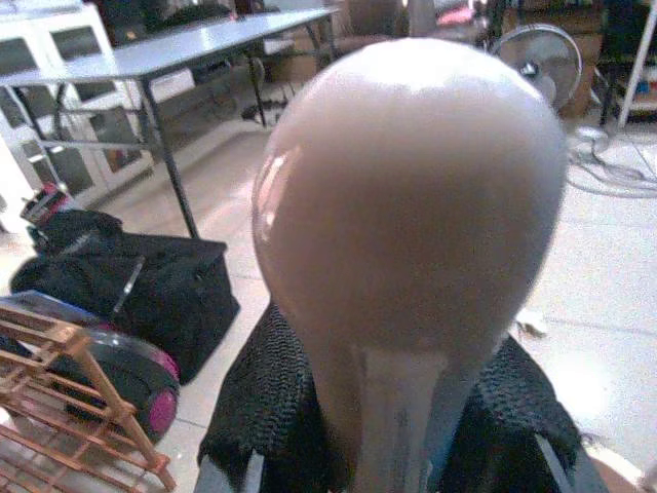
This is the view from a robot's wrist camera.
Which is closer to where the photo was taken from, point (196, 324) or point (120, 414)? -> point (120, 414)
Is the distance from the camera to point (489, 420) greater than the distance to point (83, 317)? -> no
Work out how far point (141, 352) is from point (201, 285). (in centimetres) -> 20.2 centimeters
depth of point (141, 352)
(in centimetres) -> 90.4 centimeters
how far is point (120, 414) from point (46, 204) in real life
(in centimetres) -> 83.9 centimeters
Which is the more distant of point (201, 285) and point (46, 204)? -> point (46, 204)
